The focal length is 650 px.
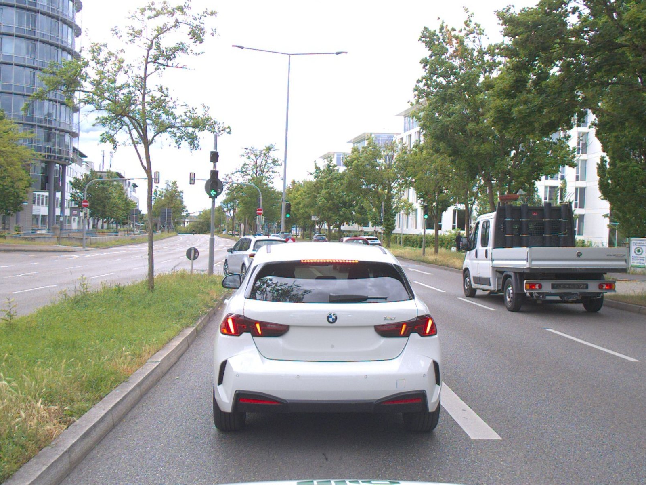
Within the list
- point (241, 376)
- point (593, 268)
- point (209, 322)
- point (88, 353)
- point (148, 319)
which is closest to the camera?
point (241, 376)

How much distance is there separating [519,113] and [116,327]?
39.0 feet

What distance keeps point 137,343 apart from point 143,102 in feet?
22.0

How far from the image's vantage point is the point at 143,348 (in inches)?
306

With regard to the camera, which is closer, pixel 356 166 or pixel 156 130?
pixel 156 130

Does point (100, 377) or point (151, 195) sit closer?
point (100, 377)

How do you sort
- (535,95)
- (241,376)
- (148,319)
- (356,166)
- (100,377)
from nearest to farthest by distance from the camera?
(241,376)
(100,377)
(148,319)
(535,95)
(356,166)

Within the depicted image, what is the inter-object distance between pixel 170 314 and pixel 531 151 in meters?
24.9

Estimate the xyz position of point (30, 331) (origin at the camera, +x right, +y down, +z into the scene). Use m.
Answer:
(-3.87, 1.12, 8.56)

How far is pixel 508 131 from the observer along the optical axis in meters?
18.1

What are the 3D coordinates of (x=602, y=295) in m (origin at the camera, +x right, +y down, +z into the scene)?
(5.54, 1.01, 13.03)

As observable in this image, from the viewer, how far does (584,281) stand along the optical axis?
1389 centimetres

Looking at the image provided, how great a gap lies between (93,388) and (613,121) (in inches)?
607

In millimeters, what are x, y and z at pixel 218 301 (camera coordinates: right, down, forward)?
(-2316, 1237, 14388)

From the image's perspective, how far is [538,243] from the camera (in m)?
14.8

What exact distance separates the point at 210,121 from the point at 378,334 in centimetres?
994

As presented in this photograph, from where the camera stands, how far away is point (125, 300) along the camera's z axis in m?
12.4

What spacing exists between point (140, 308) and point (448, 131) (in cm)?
2163

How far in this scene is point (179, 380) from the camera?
23.4 feet

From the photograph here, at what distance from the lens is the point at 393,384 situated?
15.0 feet

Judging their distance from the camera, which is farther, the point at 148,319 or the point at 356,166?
the point at 356,166

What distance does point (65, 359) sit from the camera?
22.5ft

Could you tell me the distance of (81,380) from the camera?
587 cm
